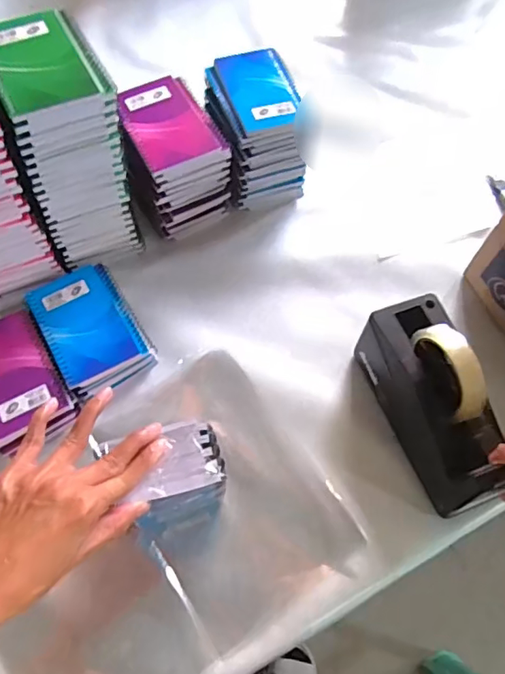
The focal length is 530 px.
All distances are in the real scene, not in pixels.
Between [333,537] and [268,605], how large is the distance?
8.8 cm

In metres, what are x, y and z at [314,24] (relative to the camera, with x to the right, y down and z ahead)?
(0.108, -0.540, 0.922)

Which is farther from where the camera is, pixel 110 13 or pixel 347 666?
pixel 347 666

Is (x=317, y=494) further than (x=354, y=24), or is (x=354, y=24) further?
(x=354, y=24)

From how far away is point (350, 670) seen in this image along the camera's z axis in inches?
47.75

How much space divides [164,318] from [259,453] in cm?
20.0

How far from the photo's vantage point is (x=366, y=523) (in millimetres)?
531

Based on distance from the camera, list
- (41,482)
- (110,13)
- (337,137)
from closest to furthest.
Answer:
1. (41,482)
2. (337,137)
3. (110,13)

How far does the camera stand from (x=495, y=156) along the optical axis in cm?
76.2

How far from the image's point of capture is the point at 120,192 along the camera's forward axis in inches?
22.82

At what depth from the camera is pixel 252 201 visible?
27.89 inches

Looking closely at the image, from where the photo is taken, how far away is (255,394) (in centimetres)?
59.2

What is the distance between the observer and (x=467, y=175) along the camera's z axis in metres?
0.761

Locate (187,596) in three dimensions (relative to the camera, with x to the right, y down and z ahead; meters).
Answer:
(-0.061, 0.243, 0.501)

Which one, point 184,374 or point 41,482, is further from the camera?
point 184,374

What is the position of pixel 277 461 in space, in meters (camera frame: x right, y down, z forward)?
(0.026, 0.130, 0.557)

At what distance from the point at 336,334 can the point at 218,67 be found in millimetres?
363

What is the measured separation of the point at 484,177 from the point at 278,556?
1.921 feet

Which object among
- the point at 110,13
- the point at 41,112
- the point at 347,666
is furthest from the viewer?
the point at 347,666

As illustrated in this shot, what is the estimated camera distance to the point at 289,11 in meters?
0.938

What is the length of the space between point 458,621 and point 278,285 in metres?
1.027

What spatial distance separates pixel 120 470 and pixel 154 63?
68.5cm

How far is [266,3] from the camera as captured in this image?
0.939 metres
